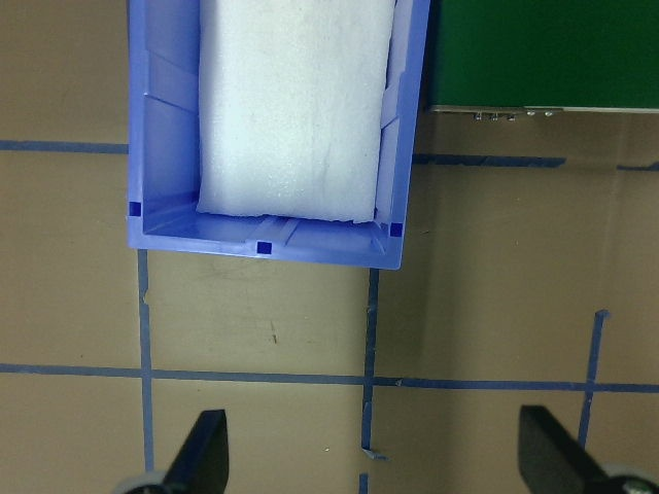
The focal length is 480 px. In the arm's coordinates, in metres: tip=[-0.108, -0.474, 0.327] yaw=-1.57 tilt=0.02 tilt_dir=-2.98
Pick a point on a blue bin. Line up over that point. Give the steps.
Blue bin: at (166, 221)
Where the gripper would land: (345, 259)
Offset right in the picture ≈ -0.147 m
Offset up in the picture ≈ 0.051 m
Picture right, in the arm's axes = (cos(yaw), sin(yaw)) = (cos(-1.57), sin(-1.57)) = (0.001, -1.000)
Picture up, in the arm's axes = (-sin(yaw), cos(yaw)) = (1.000, 0.001)
Move = offset right × picture right + offset up × picture up = -0.147 × (0.001, -1.000) + 0.051 × (1.000, 0.001) = (0.051, 0.147) m
Goal = tip + move = (-0.108, -0.474) + (0.051, 0.147) = (-0.057, -0.327) m
Length of the move = √(0.051² + 0.147²) = 0.156 m
Lined up before the move (within 0.02 m)? 0.156 ≥ 0.02, so no
